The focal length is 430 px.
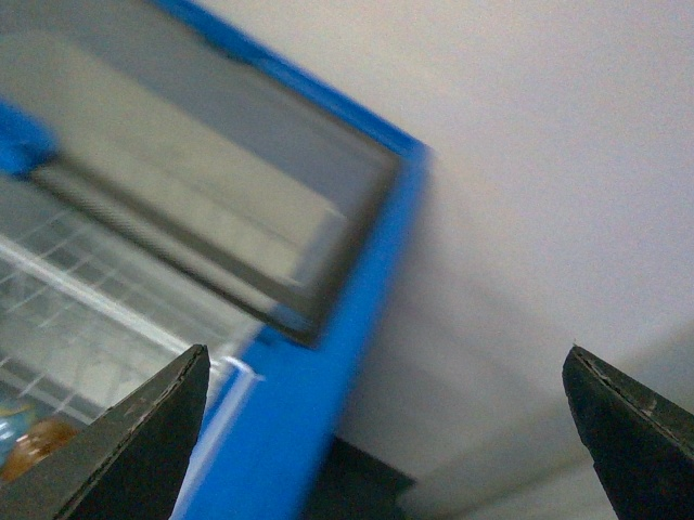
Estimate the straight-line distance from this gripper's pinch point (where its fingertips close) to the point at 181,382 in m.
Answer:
0.043

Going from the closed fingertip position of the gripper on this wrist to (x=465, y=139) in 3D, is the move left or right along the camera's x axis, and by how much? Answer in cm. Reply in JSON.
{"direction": "right", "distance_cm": 12.9}

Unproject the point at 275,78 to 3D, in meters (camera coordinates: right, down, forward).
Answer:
(-0.083, -0.218, 0.501)

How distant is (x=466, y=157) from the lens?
50.9cm

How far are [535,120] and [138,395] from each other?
0.488m

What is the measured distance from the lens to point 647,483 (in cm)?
7.6

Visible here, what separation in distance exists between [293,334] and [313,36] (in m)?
0.374

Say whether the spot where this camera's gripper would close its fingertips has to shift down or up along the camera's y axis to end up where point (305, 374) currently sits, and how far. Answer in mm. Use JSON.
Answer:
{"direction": "down", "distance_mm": 43}

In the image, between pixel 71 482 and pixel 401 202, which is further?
pixel 401 202

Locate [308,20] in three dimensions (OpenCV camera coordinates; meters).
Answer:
(-0.044, -0.276, 0.482)

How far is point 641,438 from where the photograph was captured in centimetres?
7.7

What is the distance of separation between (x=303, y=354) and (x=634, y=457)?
0.692ft

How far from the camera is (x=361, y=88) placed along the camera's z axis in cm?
50.8

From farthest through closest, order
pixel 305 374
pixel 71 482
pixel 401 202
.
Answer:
1. pixel 401 202
2. pixel 305 374
3. pixel 71 482

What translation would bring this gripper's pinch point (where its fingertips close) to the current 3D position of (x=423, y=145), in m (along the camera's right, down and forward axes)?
(0.083, -0.166, 0.415)

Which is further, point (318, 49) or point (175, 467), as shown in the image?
point (318, 49)

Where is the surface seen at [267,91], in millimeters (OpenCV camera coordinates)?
(-88, -191, 474)

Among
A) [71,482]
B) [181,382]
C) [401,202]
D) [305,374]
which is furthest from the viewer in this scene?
[401,202]

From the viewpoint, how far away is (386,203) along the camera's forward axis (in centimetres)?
41.6

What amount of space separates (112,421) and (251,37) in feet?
1.749

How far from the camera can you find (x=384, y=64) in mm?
485

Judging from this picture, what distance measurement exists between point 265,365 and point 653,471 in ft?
0.766

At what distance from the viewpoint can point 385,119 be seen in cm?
51.3

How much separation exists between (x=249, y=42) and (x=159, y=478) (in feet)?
1.701

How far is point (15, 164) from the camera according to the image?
0.264 metres

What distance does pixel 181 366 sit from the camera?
0.088 meters
